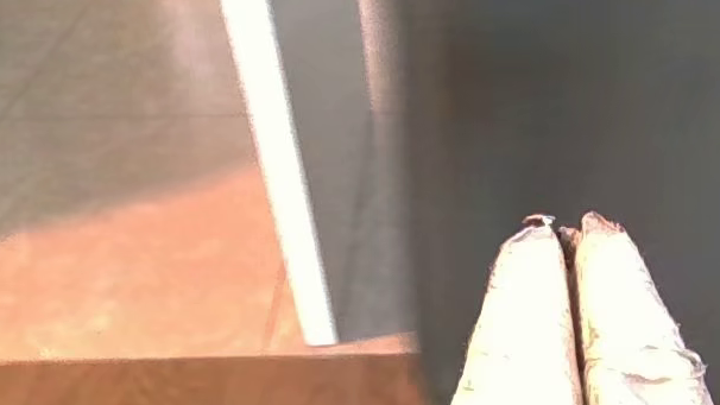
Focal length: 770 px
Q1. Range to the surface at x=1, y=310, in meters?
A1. 1.241 m

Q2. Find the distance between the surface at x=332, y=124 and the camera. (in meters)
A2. 1.084 m

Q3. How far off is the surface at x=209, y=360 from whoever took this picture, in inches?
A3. 44.0 in

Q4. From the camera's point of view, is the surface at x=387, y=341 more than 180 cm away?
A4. nope

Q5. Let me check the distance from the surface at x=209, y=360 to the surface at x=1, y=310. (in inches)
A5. 13.7 in

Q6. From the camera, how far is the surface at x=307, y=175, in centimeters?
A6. 94.5 cm

